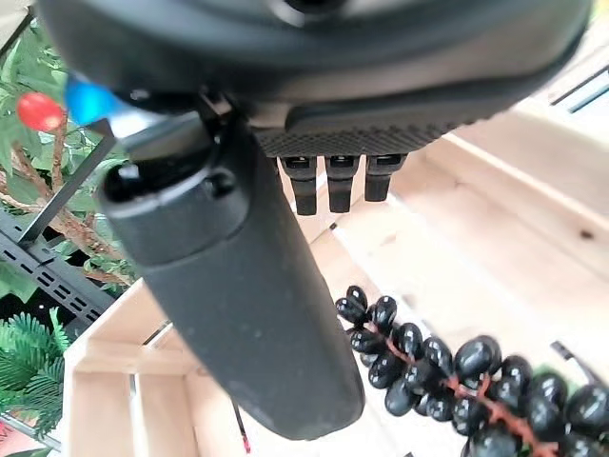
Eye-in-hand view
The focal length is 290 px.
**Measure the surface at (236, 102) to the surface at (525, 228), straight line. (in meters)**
about 0.211 m

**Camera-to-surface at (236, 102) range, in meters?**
about 0.052 m

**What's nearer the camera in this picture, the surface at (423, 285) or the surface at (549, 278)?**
the surface at (549, 278)

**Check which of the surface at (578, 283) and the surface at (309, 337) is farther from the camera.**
the surface at (578, 283)

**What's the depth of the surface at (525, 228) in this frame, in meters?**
about 0.187 m

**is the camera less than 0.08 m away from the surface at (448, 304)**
no

